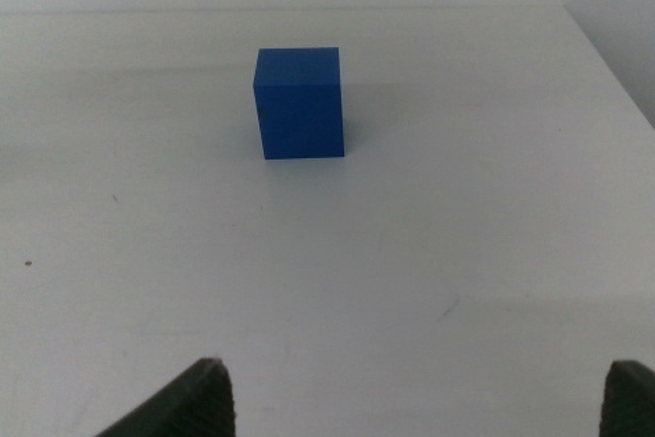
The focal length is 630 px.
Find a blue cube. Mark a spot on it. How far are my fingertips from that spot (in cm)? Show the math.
Where the fingertips would meet: pixel (416, 406), depth ≈ 11.9 cm
Blue cube: pixel (301, 103), depth ≈ 37.1 cm
Ahead = object depth - fingertip depth = 37.1 - 11.9 = 25.2 cm
Right of the fingertips ≈ -5.2 cm
Down from the fingertips ≈ -11.2 cm
Distance = √(ahead² + right² + down²) = √(25.2² + (-5.2)² + (-11.2)²) = 28.1 cm
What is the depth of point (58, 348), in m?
0.275
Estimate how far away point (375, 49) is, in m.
0.527
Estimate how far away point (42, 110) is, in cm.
44.4
